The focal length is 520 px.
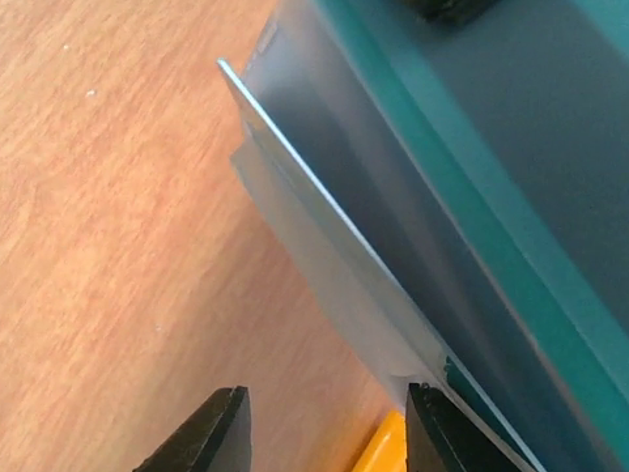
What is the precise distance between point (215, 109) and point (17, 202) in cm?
12.2

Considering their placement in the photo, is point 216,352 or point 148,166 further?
point 216,352

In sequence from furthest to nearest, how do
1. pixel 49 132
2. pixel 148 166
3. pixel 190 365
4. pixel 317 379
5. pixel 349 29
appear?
pixel 317 379 > pixel 190 365 > pixel 148 166 > pixel 49 132 > pixel 349 29

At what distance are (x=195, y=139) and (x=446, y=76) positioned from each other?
282mm

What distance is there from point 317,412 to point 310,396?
0.050 ft

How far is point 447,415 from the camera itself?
7.8cm

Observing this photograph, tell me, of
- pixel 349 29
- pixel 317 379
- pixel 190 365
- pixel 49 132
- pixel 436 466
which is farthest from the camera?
pixel 317 379

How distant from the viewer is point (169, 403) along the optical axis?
314mm

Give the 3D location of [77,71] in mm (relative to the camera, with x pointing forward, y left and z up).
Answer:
(270, 124, 87)

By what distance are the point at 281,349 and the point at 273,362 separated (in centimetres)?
1.0

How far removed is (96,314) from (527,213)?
0.281m

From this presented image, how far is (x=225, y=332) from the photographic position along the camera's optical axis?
1.096 ft

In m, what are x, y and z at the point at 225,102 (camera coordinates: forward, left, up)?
(0.322, 0.056, 0.084)

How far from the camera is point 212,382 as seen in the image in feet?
1.085

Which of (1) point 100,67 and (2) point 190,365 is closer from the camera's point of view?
(1) point 100,67

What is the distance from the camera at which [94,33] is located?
0.274 m

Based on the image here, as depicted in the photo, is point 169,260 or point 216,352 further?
point 216,352

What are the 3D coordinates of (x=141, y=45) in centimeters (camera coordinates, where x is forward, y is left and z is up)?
(28.9, 9.7, 10.8)

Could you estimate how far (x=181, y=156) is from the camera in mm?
307

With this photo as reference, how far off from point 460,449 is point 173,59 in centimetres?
28.6

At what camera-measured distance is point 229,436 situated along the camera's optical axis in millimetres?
82

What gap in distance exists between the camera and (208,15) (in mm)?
311

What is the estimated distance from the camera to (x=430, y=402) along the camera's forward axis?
83 mm
